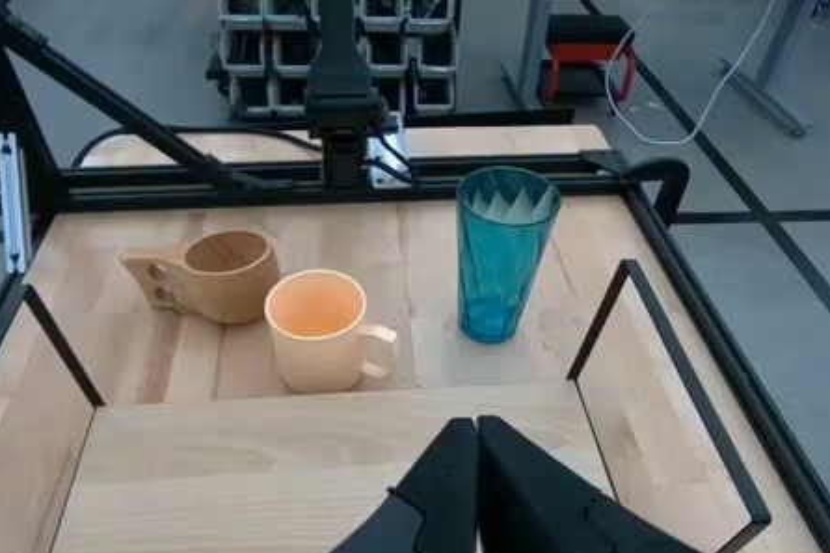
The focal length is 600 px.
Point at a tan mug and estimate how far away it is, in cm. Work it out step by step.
Location: (211, 276)
Edges: (194, 240), (209, 317)
Span in the image = √((209 − 194)² + (317 − 240)²) = 78 px
True span ≈ 7.9 cm
Depth = focal length × true span / span in the image = 600 × 7.9 / 78 = 60.8 cm
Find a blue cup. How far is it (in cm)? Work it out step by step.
Location: (508, 202)
Edges: (509, 168), (509, 337)
Span in the image = 337 − 168 = 169 px
True span ≈ 16.3 cm
Depth = focal length × true span / span in the image = 600 × 16.3 / 169 = 57.9 cm
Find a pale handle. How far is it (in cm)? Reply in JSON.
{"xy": [376, 371], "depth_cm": 54.7}
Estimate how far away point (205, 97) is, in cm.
264.5
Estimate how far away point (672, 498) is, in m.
0.496
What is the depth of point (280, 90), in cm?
217.7
